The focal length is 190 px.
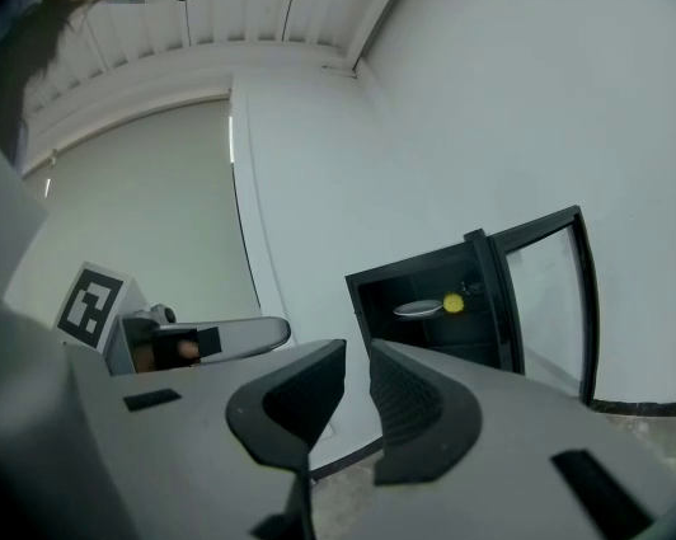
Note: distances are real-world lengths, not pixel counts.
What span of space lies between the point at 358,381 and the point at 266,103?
1690 mm

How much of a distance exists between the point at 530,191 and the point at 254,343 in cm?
97.5

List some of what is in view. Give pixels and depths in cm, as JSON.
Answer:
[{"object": "corn", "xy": [452, 303], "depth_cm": 41.7}]

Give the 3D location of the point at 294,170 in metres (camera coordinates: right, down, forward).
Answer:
(-0.244, -0.521, 0.940)

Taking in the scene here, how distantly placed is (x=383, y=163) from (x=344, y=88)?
742mm

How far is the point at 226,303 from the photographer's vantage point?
0.973 metres

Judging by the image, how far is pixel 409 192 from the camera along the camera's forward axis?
3.605ft

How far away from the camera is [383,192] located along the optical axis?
42.17 inches

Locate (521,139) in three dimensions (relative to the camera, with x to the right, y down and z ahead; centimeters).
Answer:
(72.4, -50.9, 45.2)

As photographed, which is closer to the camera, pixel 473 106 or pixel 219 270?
pixel 473 106

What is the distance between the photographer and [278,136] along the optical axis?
93.1 centimetres

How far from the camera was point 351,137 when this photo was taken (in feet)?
3.468

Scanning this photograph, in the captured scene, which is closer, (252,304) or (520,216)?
(520,216)

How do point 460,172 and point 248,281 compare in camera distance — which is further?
point 248,281

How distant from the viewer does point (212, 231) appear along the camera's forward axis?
0.980 m

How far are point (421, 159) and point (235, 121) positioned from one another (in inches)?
43.83

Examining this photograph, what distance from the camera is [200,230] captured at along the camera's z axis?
958mm

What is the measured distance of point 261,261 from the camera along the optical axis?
857 millimetres
